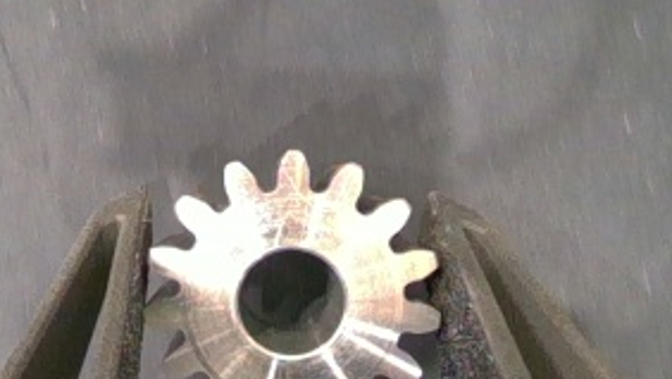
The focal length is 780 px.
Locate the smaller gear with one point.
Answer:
(291, 303)

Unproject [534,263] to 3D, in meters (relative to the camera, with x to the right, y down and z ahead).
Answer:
(0.037, 0.014, 0.152)

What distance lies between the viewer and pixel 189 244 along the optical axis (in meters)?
0.121

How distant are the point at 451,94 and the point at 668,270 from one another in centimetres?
5.4

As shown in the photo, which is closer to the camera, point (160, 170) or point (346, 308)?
point (346, 308)

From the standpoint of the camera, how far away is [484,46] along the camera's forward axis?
14.6 cm

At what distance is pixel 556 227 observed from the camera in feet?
0.499

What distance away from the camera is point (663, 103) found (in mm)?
151

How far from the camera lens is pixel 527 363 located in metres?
0.100

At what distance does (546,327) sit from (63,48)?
0.309 ft

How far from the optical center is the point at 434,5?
0.144 meters

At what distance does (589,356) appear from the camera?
9.4 centimetres

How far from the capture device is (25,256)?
0.461 feet

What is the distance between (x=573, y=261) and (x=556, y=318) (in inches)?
2.22

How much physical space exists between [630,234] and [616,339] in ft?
0.068

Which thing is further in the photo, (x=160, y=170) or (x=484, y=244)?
(x=160, y=170)

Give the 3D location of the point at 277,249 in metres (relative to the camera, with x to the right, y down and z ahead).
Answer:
(-0.009, 0.009, 0.115)
